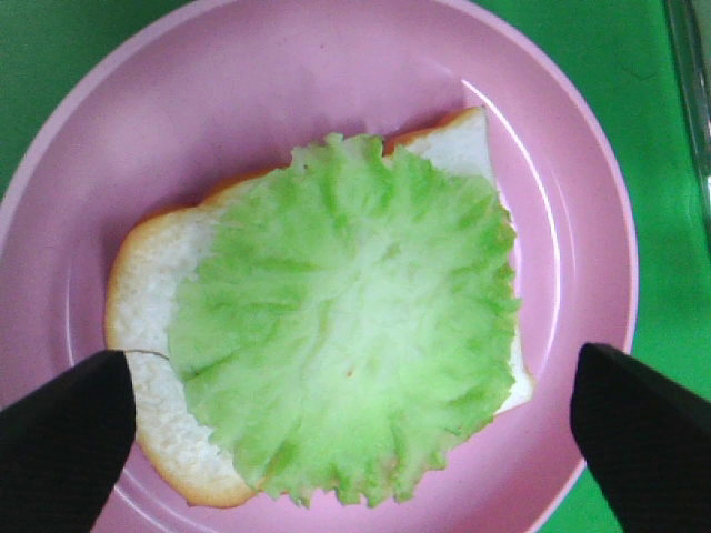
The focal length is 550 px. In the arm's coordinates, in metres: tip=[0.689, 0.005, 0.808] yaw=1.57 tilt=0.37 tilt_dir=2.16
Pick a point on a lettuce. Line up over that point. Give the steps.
Lettuce: pixel (344, 344)
Going straight down, the gripper lands at: (298, 319)
Offset right in the image ≈ 0.015 m
Offset up in the image ≈ -0.009 m
Image right, in the arm's axes = (cos(yaw), sin(yaw)) = (cos(1.57), sin(1.57)) = (0.001, 1.000)
Image up, in the arm's axes = (-sin(yaw), cos(yaw)) = (-1.000, 0.001)
Move = offset right × image right + offset up × image up = 0.015 × (0.001, 1.000) + (-0.009) × (-1.000, 0.001) = (0.009, 0.015) m
Target = tip + move = (0.689, 0.005) + (0.009, 0.015) = (0.698, 0.020) m
Distance to move = √(0.009² + 0.015²) = 0.017 m
Lined up before the move (within 0.02 m)? 0.017 < 0.02, so yes
